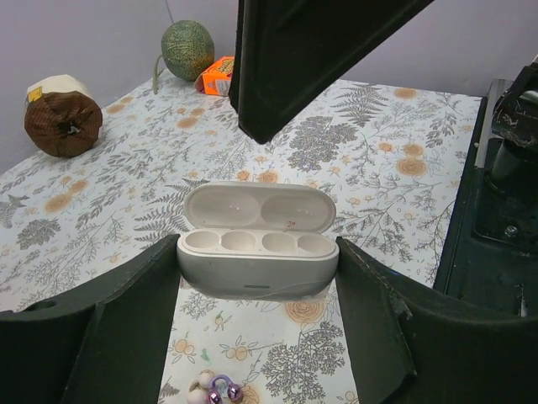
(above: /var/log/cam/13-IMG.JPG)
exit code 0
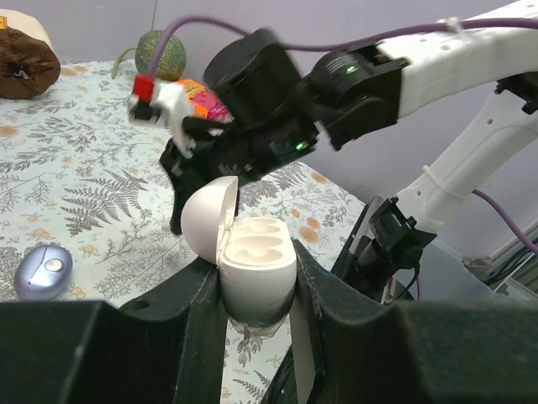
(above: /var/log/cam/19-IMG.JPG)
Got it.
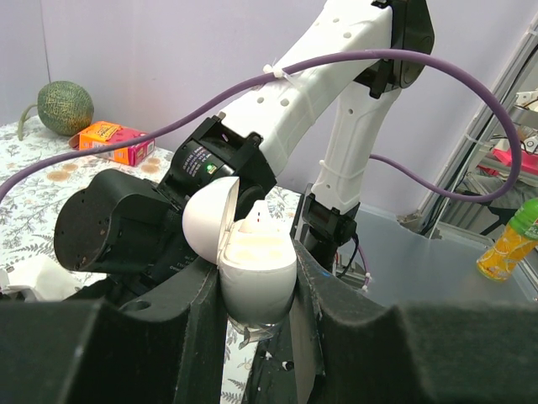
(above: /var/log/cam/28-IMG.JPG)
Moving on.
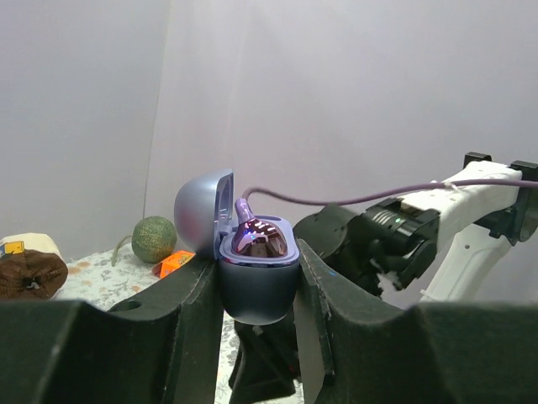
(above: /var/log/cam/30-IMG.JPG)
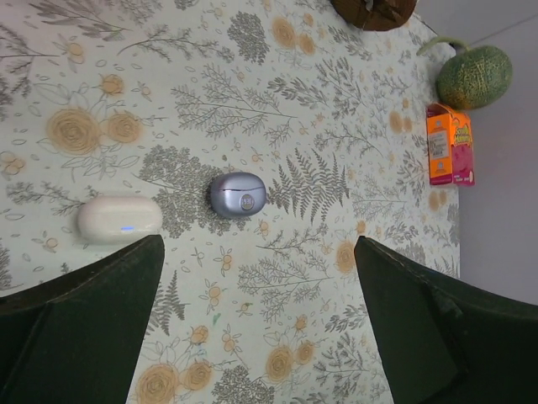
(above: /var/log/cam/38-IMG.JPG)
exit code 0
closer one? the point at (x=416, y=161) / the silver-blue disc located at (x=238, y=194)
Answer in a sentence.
The silver-blue disc located at (x=238, y=194) is closer to the camera.
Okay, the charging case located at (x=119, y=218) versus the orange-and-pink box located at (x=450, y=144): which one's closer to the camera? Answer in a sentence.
It looks like the charging case is nearer.
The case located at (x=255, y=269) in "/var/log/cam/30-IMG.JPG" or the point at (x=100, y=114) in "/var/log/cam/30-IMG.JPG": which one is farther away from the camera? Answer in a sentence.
The point at (x=100, y=114) in "/var/log/cam/30-IMG.JPG" is the more distant one.
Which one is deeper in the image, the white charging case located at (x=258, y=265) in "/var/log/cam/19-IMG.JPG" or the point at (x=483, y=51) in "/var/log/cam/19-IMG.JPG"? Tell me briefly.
The point at (x=483, y=51) in "/var/log/cam/19-IMG.JPG", I'd say.
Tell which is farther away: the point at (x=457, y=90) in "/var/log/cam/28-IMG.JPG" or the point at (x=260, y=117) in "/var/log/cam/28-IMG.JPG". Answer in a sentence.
It's the point at (x=457, y=90) in "/var/log/cam/28-IMG.JPG".
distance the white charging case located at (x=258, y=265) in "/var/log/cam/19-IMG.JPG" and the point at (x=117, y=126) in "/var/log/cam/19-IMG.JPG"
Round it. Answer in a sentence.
I get 61 cm.
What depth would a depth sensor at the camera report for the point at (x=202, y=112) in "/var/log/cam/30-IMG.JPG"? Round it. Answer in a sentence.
The camera is 90 cm from the point at (x=202, y=112) in "/var/log/cam/30-IMG.JPG".
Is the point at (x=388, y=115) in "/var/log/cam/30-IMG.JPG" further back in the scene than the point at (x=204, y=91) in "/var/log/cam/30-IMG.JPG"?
No
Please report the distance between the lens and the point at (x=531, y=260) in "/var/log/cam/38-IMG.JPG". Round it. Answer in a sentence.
I'd estimate 63 cm.
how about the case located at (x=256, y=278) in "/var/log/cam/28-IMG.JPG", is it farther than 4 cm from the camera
Yes
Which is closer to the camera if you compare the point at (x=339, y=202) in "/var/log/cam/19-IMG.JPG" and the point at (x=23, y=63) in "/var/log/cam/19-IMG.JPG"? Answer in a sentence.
It looks like the point at (x=23, y=63) in "/var/log/cam/19-IMG.JPG" is nearer.
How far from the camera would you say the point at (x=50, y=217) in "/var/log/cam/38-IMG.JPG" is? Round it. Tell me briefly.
About 26 cm from the camera.
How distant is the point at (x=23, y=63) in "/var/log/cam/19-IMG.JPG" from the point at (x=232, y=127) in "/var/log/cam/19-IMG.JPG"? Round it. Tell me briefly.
Roughly 44 cm in a straight line.
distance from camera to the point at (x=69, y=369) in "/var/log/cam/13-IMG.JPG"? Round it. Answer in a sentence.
The point at (x=69, y=369) in "/var/log/cam/13-IMG.JPG" sits about 6 cm away.
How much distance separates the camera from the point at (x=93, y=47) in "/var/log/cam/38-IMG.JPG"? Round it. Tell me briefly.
Depth: 29 cm.
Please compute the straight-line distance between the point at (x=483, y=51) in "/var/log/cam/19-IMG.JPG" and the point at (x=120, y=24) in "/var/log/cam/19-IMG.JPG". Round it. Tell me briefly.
Close to 81 cm.
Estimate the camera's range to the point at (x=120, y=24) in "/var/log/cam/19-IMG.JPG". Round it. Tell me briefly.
About 81 cm.
